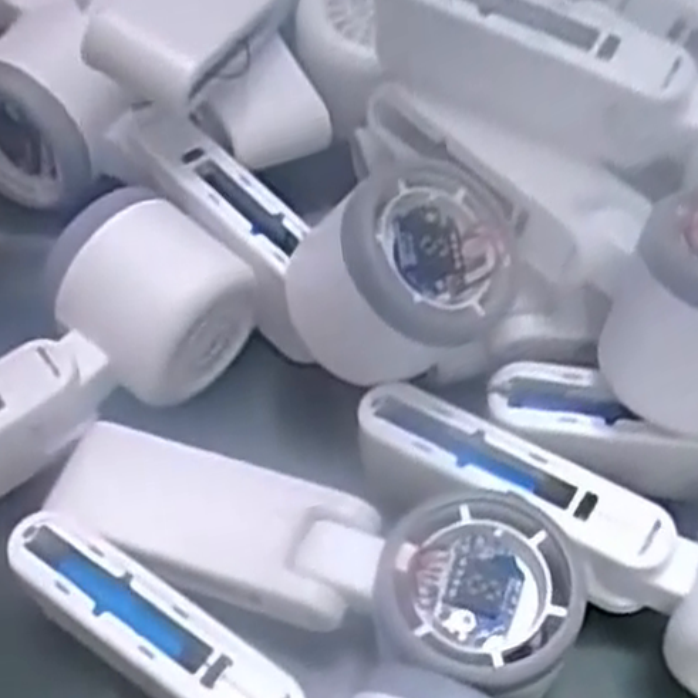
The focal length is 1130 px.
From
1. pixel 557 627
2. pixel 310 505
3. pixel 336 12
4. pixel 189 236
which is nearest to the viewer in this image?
pixel 557 627

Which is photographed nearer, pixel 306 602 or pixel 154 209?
pixel 306 602

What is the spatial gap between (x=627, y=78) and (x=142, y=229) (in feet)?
0.512

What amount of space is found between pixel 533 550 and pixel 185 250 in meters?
0.147

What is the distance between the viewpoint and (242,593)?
13.15 inches

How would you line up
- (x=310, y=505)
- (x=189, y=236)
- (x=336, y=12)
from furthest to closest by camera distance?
(x=336, y=12), (x=189, y=236), (x=310, y=505)

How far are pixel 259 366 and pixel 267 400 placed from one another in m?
0.019

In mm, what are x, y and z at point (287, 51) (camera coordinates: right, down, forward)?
(-21, -103, 401)

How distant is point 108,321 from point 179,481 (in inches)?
2.30

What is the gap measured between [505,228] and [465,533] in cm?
9.5

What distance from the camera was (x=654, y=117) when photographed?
0.344 metres

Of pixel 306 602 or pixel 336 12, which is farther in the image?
pixel 336 12

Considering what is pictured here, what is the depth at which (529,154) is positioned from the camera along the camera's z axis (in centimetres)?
36.5

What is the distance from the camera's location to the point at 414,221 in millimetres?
340

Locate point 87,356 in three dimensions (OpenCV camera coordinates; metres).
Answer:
(-0.084, 0.002, 0.363)

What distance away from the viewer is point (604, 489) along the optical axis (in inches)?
13.31

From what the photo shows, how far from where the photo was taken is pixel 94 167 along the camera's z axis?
0.404 meters

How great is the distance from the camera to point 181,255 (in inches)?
14.56

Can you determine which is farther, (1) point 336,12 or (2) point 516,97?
(1) point 336,12

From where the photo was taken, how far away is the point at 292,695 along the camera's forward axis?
11.84 inches

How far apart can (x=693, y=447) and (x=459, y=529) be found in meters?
0.080

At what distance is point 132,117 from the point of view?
40.0 cm

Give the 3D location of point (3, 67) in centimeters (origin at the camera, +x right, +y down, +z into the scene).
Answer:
(-11.5, -9.3, 38.1)
